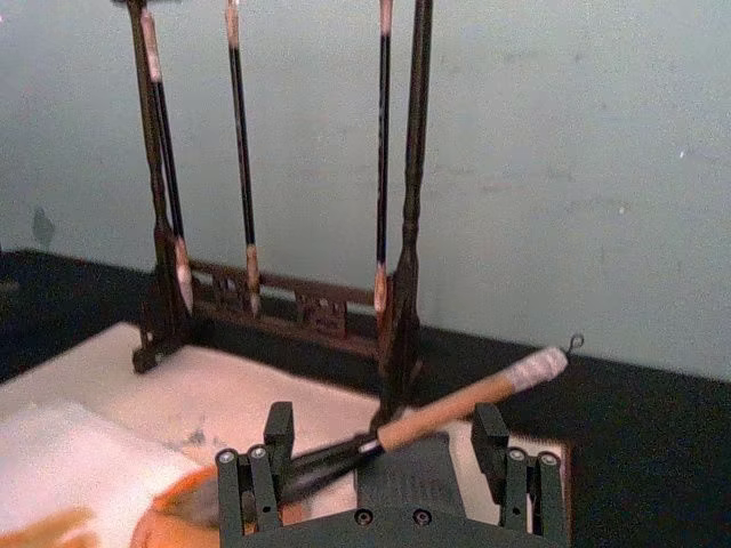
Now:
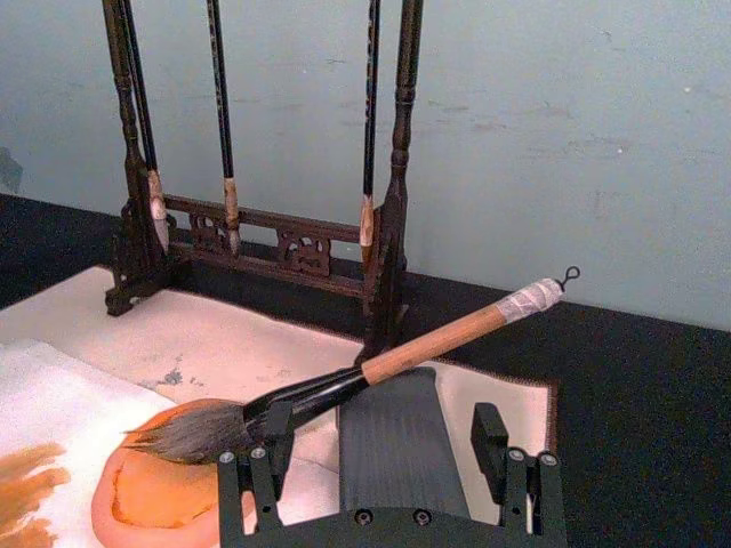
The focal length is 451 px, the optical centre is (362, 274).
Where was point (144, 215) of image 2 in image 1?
[170, 279]
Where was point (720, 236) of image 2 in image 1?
[726, 291]
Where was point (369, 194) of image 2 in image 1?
[382, 261]
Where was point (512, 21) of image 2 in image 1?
[512, 94]
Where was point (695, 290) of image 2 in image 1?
[705, 343]
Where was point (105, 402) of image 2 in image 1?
[133, 463]
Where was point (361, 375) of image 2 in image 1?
[378, 441]
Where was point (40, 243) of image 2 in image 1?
[70, 300]
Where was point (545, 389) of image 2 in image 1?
[560, 448]
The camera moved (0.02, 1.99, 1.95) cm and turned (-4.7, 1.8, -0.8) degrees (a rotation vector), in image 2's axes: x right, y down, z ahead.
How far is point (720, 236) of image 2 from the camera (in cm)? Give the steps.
In image 1: (726, 291)
Lens distortion: small
Corrected for the turn = (726, 291) rotated by (4.7, -1.8, 0.8) degrees = (703, 259)
Disparity in y = 259 - 236 = 23 px
Pixels from centre = 259 - 274 = -15 px
Depth = (focal length * move down - pixels from centre * move ahead) / disparity = (451 * 1.99 - (-15) * 1.95) / 23 = (897.49 - (-29.25)) / 23 = 926.74 / 23 = 40.3 cm
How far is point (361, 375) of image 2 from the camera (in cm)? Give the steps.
In image 1: (378, 441)
Lens distortion: small
Corrected for the turn = (378, 441) rotated by (4.7, -1.8, 0.8) degrees = (362, 400)
Disparity in y = 400 - 375 = 25 px
Pixels from centre = 400 - 274 = 126 px
Depth = (focal length * move down - pixels from centre * move ahead) / disparity = (451 * 1.99 - 126 * 1.95) / 25 = (897.49 - 245.7) / 25 = 651.79 / 25 = 26.1 cm
